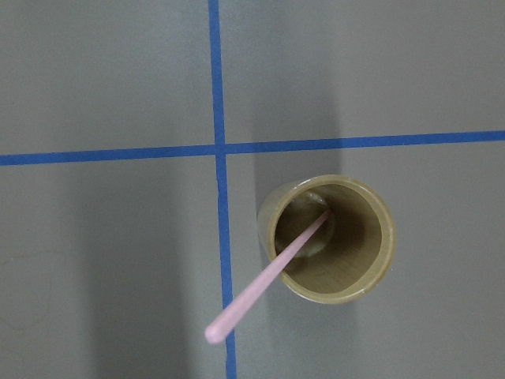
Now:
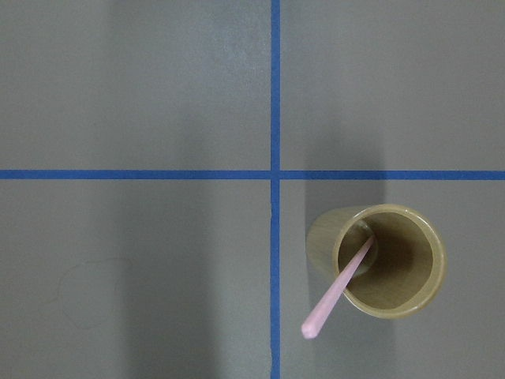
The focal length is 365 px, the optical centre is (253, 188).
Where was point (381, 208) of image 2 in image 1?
[320, 179]
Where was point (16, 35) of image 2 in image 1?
out of view
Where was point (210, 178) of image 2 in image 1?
[147, 156]
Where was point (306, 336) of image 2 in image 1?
[211, 341]
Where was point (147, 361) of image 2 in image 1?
[91, 359]
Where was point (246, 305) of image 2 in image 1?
[196, 292]
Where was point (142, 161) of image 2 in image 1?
[69, 141]
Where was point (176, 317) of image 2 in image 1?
[119, 311]
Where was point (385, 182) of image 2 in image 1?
[341, 151]
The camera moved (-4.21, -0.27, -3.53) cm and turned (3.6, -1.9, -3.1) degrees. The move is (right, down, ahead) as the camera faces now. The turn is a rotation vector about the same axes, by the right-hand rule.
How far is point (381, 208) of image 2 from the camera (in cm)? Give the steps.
Same point in image 1: (320, 179)
Lens distortion: small
With the camera's turn undone = (320, 179) rotated by (-3.6, 1.9, 3.1) degrees = (332, 206)
Parallax in x = 332 - 381 = -49 px
Pixels from centre = 332 - 253 = 79 px
Depth = (focal length * move right - pixels from centre * move ahead) / parallax = (365 * (-4.21) - 79 * (-3.53)) / (-49) = (-1536.65 - (-278.87)) / (-49) = -1257.78 / (-49) = 25.7 cm
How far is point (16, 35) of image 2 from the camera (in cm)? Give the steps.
Same point in image 1: out of view, so can't triangulate
Depth ≈ 39.8 cm
